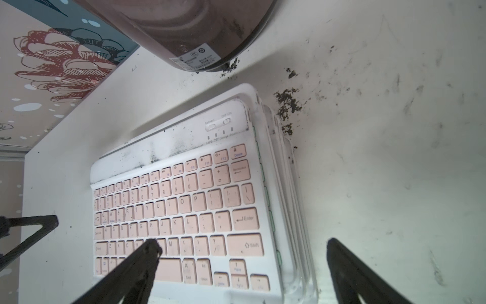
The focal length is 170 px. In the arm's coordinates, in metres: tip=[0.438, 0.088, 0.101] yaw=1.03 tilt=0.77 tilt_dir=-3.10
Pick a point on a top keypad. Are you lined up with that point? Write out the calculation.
Top keypad: at (184, 210)
Where the gripper would land if lowered straight down: (262, 233)
Offset right in the picture ≈ -0.074 m
Offset up in the picture ≈ 0.008 m
Picture right, in the arm's axes = (cos(yaw), sin(yaw)) = (cos(1.03), sin(1.03)) = (0.515, 0.857)
Picture up, in the arm's axes = (-sin(yaw), cos(yaw)) = (-0.857, 0.515)
Move = offset right * picture right + offset up * picture up = -0.074 * (0.515, 0.857) + 0.008 * (-0.857, 0.515) = (-0.045, -0.059) m
Goal = tip + move = (0.438, 0.088) + (-0.045, -0.059) = (0.393, 0.029) m
Distance to move = sqrt((-0.045)^2 + (-0.059)^2) = 0.074 m
Lined up (within 0.02 m)? 0.074 >= 0.02, so no
